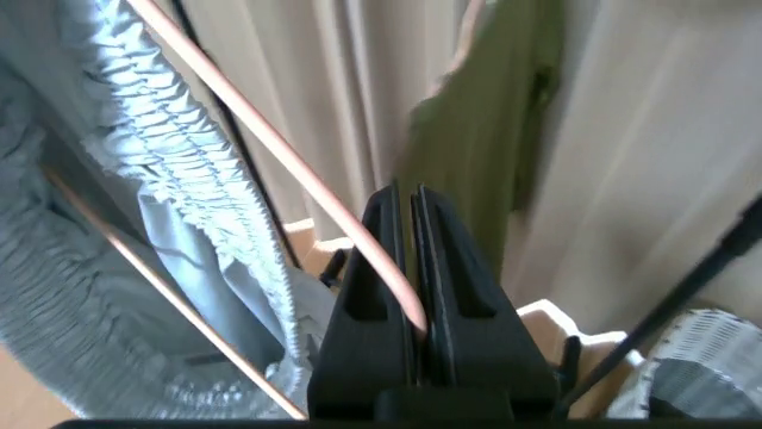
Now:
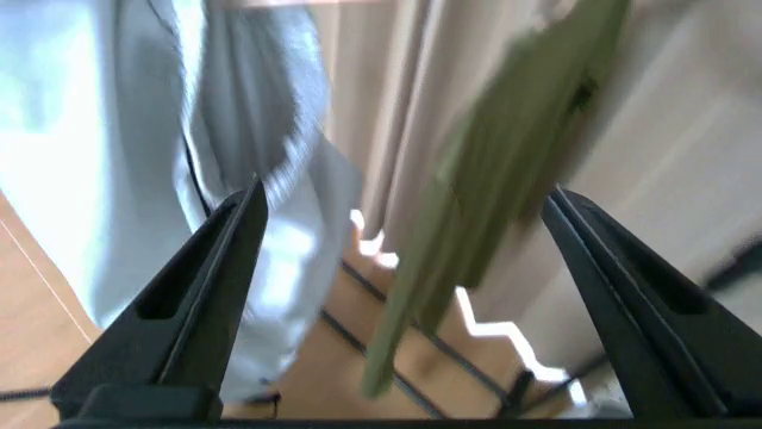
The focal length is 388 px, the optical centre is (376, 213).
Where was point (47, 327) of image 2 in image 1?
out of view
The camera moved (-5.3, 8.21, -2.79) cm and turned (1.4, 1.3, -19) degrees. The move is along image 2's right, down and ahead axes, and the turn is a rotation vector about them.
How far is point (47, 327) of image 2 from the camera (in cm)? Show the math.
Same point in image 1: out of view, so can't triangulate
Depth ≈ 103.4 cm
